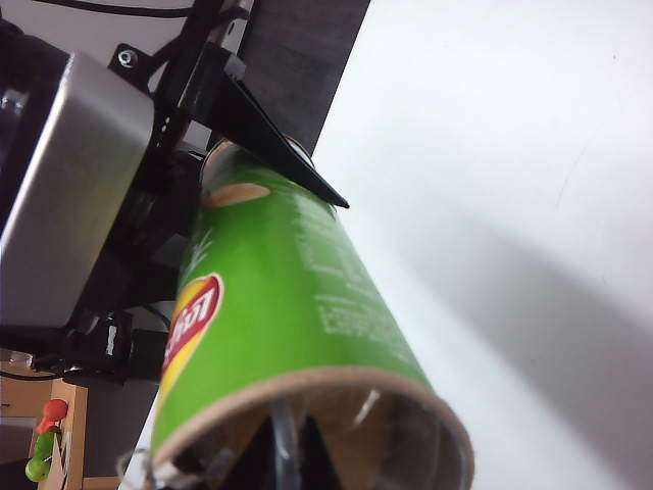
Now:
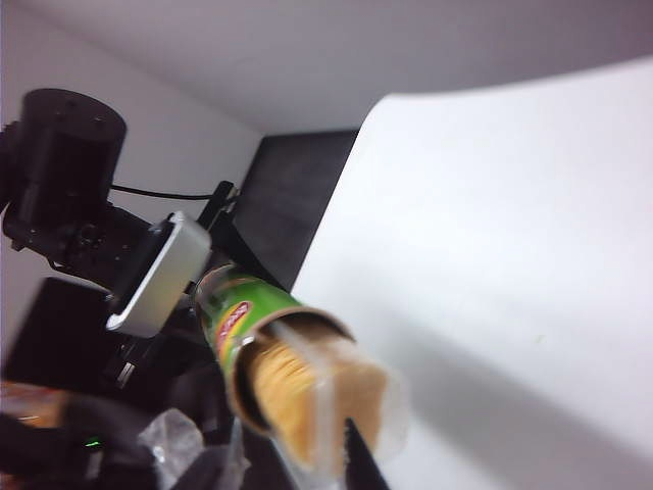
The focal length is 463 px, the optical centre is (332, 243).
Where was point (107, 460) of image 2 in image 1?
[123, 337]
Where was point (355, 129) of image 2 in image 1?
out of view
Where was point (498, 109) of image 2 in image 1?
out of view
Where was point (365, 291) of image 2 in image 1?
[418, 140]
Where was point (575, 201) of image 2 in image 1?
out of view
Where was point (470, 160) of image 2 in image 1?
out of view
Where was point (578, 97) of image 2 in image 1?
out of view
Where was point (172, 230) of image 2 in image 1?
moved
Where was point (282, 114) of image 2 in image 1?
out of view
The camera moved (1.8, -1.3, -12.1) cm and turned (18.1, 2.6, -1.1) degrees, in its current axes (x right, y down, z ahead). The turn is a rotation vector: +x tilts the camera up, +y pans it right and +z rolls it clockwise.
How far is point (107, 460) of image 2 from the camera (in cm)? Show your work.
Match in image 1: (123, 337)
Lens distortion: small
With the camera's turn undone = (123, 337) rotated by (-18.1, -2.6, 1.1) degrees = (65, 505)
Disparity in y = 505 - 460 = 45 px
Pixels from centre = 505 - 243 = 262 px
Depth = (focal length * move down - pixels from centre * move ahead) / disparity = (463 * (-1.3) - 262 * (-12.1)) / 45 = (-601.9 - (-3170.2)) / 45 = 2568.3 / 45 = 57.1 cm
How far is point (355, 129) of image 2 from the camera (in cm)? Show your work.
Match in image 1: out of view, so can't triangulate
Depth by eye ≈ 201.9 cm
